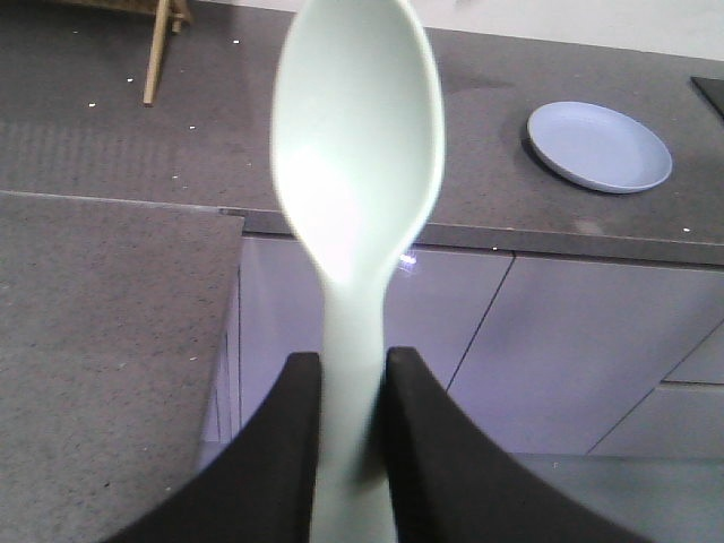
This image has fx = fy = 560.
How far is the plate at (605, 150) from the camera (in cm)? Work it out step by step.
Real span ≈ 22.0 cm
Edges: (529, 122), (668, 174)
Apparent span = √((668 − 529)² + (174 − 122)²) = 148 px
Depth = focal length × real span / apparent span = 560 × 22.0 / 148 = 83.2 cm
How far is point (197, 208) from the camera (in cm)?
72.3
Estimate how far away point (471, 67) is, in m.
1.067
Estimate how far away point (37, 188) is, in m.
0.710
